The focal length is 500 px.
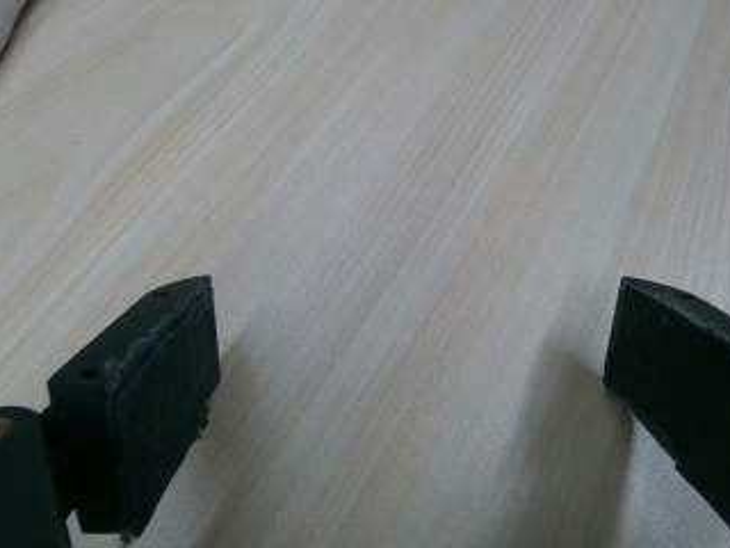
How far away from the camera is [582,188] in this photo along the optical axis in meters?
0.126

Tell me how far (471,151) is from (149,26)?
0.110 meters

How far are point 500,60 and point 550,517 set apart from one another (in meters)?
0.124

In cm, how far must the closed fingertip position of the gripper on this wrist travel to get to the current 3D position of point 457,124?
5.6

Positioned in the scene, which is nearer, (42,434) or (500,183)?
(42,434)

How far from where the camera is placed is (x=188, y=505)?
0.302 feet

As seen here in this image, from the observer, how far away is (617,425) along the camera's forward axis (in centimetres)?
9.8

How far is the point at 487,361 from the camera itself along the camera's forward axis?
0.343ft

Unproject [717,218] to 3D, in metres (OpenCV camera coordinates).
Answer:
(0.088, -0.014, 0.121)

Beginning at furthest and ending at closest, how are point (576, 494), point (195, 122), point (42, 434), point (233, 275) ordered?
point (195, 122)
point (233, 275)
point (576, 494)
point (42, 434)

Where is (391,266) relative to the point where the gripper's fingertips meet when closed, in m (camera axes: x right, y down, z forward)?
(-0.005, -0.009, 0.002)

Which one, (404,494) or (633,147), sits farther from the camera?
(633,147)

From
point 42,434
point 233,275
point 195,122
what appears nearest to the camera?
point 42,434

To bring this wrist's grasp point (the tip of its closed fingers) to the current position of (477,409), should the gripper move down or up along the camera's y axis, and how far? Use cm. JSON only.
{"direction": "down", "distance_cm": 2.0}

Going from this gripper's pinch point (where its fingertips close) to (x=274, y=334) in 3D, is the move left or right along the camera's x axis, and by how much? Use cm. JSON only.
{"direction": "left", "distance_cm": 3.0}

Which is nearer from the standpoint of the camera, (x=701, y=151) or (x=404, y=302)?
(x=404, y=302)

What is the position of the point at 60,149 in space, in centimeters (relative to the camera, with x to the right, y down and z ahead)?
(-8.2, -3.3, 13.3)

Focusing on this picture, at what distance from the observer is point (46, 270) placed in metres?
0.115

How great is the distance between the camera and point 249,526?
0.090m

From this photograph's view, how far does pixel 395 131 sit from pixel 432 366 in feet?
0.218

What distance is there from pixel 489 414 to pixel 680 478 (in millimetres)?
38

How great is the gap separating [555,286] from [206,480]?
0.277 feet

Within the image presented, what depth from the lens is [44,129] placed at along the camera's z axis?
0.136 m

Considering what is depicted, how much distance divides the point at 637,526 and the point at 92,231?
0.133 metres

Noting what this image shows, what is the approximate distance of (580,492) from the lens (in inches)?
3.64

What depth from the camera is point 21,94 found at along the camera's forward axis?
0.467 ft

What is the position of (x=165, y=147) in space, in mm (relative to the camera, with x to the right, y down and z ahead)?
(-53, -34, 133)
